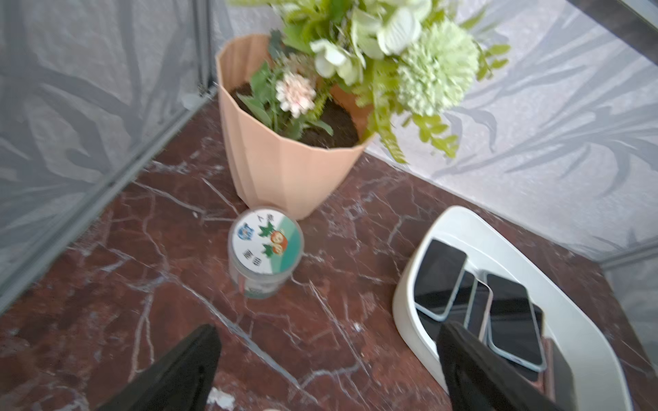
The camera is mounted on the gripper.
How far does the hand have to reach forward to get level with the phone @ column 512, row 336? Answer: 177 mm
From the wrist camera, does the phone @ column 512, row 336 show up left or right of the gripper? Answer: right
